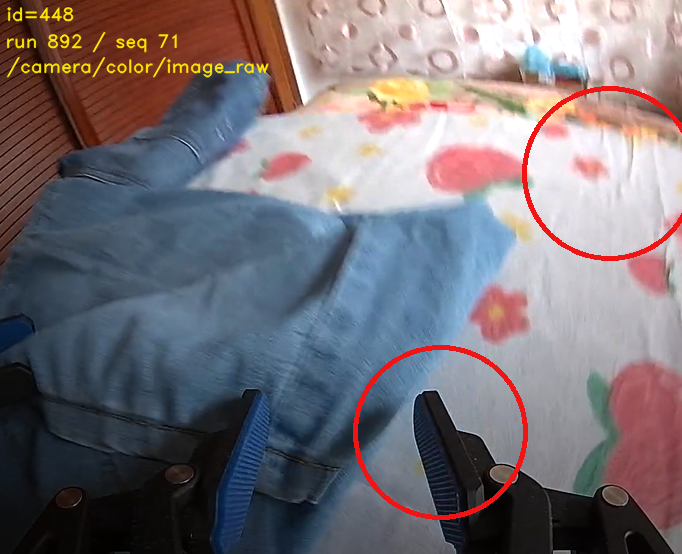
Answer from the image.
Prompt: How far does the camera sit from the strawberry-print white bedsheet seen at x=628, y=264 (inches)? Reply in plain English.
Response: In camera coordinates, the strawberry-print white bedsheet seen at x=628, y=264 has a depth of 9.3 in.

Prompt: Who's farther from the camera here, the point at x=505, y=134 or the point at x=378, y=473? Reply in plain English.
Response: Ranking the point at x=505, y=134 and the point at x=378, y=473 by depth, the farther comes out as the point at x=505, y=134.

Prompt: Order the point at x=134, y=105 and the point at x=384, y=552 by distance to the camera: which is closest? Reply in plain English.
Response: In the comparison between the point at x=134, y=105 and the point at x=384, y=552, the closer to the camera is the point at x=384, y=552.

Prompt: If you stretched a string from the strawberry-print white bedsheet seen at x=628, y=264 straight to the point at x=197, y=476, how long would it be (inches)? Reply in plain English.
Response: Measured point to point, the strawberry-print white bedsheet seen at x=628, y=264 and the point at x=197, y=476 are 11.5 in apart.

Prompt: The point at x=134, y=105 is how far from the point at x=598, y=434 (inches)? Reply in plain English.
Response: Measured point to point, the point at x=598, y=434 and the point at x=134, y=105 are 42.7 in apart.

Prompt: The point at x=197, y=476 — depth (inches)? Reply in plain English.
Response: From the lens, the point at x=197, y=476 is about 3.0 in away.

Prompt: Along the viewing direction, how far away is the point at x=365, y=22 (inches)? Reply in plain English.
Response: Looking through the camera, the point at x=365, y=22 is about 70.0 in away.

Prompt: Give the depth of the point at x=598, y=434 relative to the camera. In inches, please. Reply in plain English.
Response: Judging by eye, the point at x=598, y=434 is 6.3 in from the camera.

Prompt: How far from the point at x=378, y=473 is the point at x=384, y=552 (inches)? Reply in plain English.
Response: The segment joining the point at x=384, y=552 and the point at x=378, y=473 has a length of 1.5 in.

